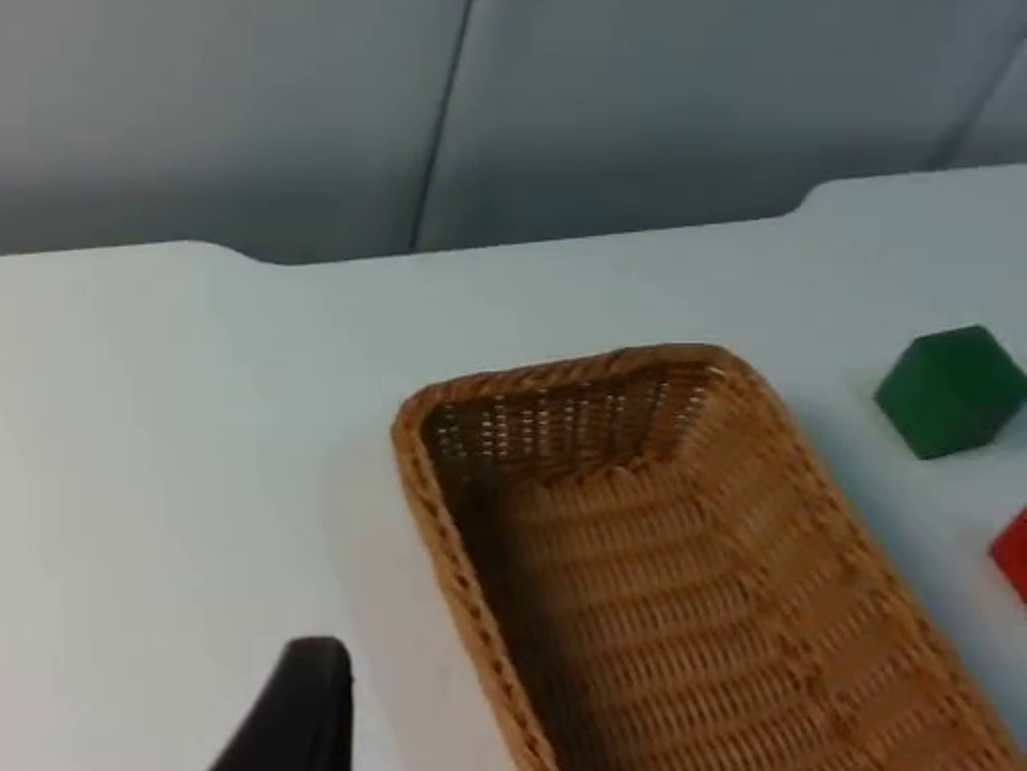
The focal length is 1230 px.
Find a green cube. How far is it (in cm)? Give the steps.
Position in the image: (953, 390)
Edges: (911, 346), (992, 438)
Span in the image = √((992 - 911)² + (438 - 346)²) = 123 px
True span ≈ 6.7 cm
Distance = focal length × true span / span in the image = 1230 × 6.7 / 123 = 67.0 cm
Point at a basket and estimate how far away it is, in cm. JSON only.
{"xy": [701, 652], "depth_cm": 56.8}
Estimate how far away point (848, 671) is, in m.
0.55
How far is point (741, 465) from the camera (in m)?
0.61
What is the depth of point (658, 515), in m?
0.62
